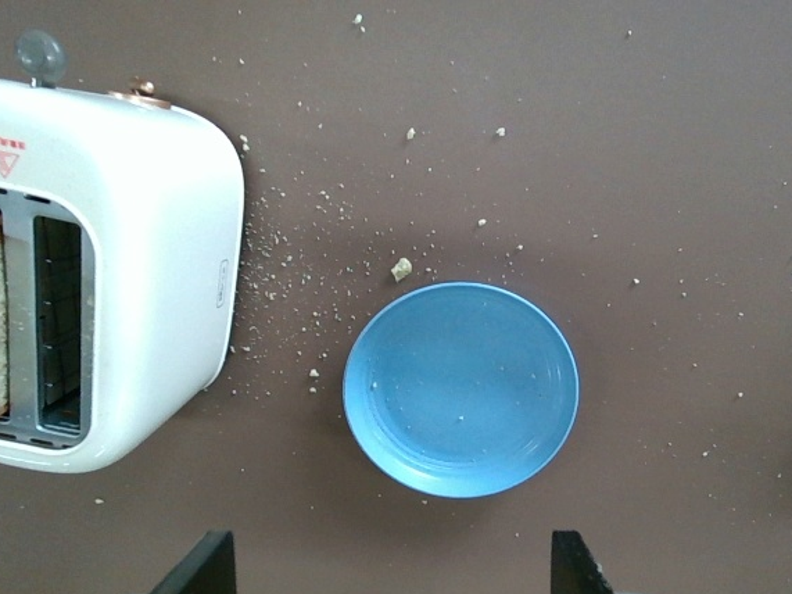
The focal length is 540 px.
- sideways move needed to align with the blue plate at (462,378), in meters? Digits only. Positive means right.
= 0.039
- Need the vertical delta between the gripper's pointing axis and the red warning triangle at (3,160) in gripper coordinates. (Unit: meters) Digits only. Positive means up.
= 0.141
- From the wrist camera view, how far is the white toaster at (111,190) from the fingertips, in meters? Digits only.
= 0.231
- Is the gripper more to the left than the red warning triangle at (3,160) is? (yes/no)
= no
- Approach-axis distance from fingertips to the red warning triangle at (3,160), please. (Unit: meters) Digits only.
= 0.112
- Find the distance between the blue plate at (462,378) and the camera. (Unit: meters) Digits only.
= 0.465
